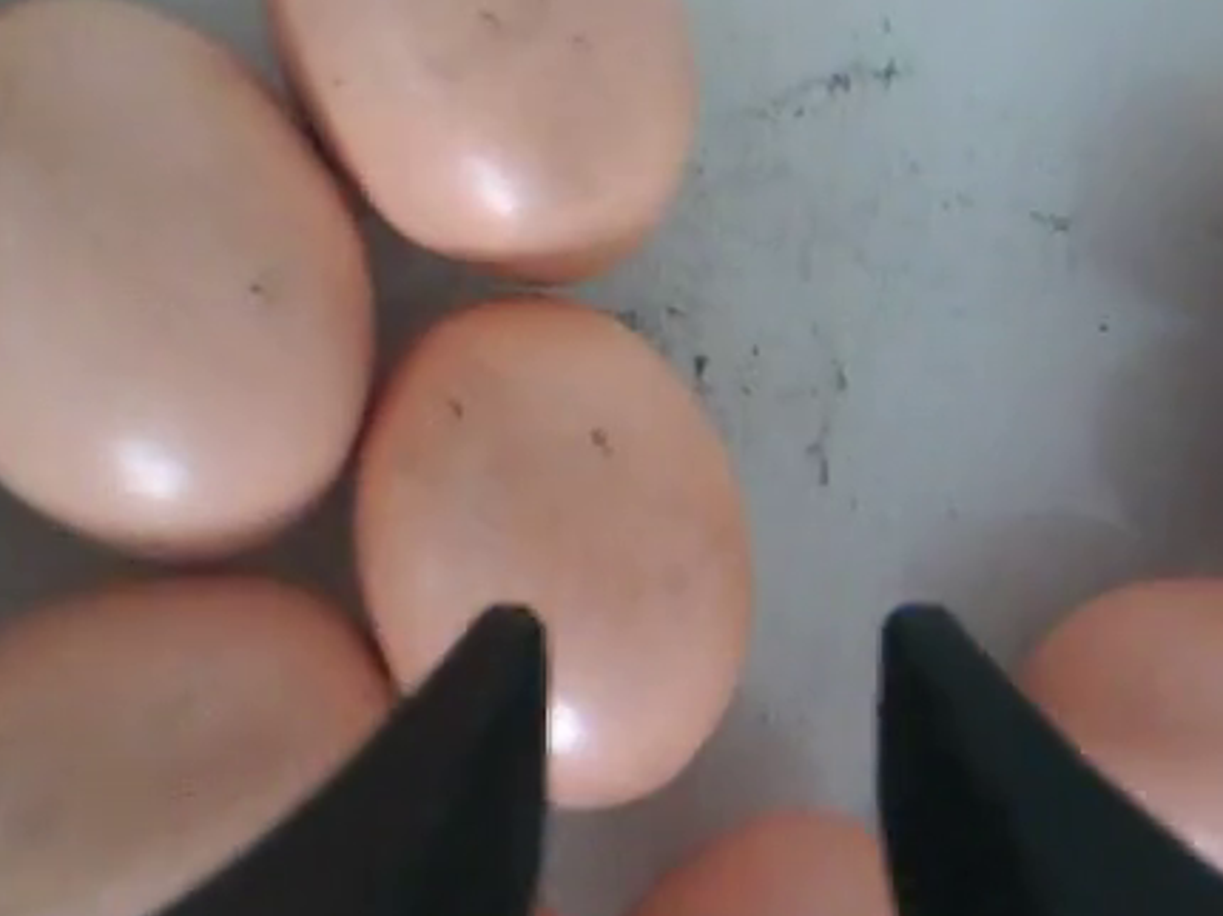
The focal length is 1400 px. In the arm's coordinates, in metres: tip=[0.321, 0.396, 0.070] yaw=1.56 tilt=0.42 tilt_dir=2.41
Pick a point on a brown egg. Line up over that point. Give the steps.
Brown egg: at (476, 12)
Where the gripper would land: (660, 632)
Offset right in the image ≈ -0.019 m
Offset up in the image ≈ 0.062 m
Image right, in the arm's axes = (cos(yaw), sin(yaw)) = (cos(1.56), sin(1.56)) = (0.011, 1.000)
Image up, in the arm's axes = (-sin(yaw), cos(yaw)) = (-1.000, 0.011)
Move = offset right * image right + offset up * image up = -0.019 * (0.011, 1.000) + 0.062 * (-1.000, 0.011) = (-0.062, -0.018) m
Goal = tip + move = (0.321, 0.396) + (-0.062, -0.018) = (0.259, 0.378) m
Length of the move = sqrt((-0.062)^2 + (-0.018)^2) = 0.065 m
Lined up to begin with (within 0.02 m)? 0.065 >= 0.02, so no
